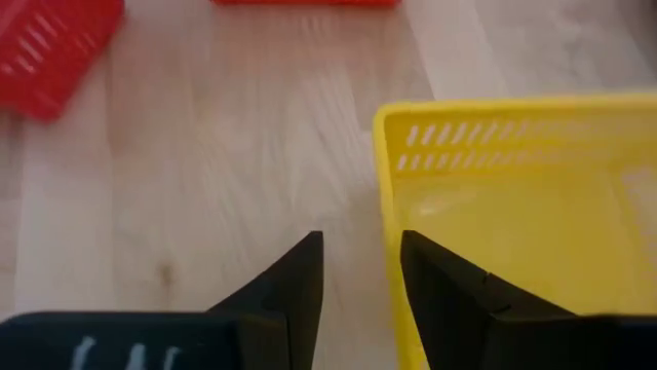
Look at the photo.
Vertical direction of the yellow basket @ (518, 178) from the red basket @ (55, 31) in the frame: down
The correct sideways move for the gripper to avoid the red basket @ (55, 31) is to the right.
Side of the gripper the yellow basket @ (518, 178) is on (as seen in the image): right
